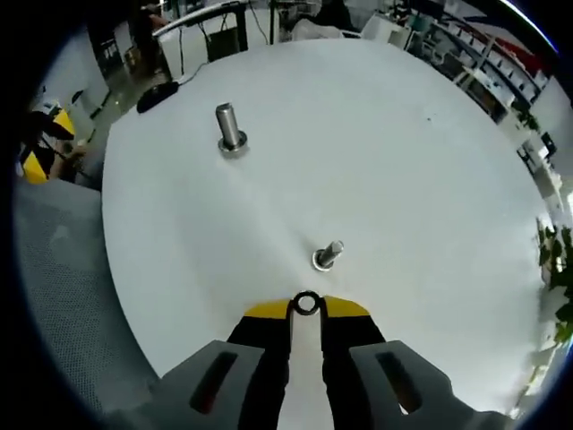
**Depth to the spot at 361,103, please. (in centimeters)**
about 27cm

**Could you estimate how far the spot at 179,151 is from the camera (centimeters)?**
about 22cm

**Need depth of the spot at 312,134 from the camera. (in centimeters)**
about 23cm

